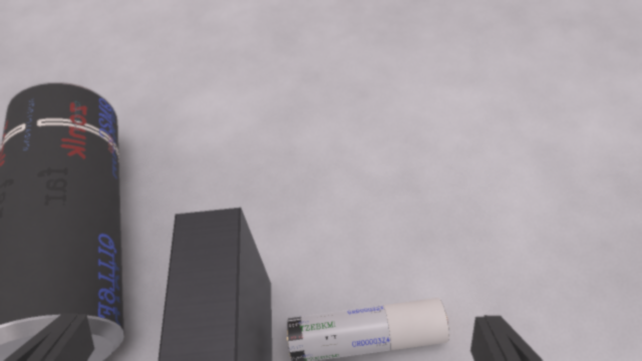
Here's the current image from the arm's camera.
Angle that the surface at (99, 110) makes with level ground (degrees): 65°
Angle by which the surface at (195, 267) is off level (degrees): 0°
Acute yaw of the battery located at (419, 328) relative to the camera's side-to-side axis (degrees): 7°
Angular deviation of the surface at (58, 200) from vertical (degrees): 62°
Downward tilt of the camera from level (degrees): 55°
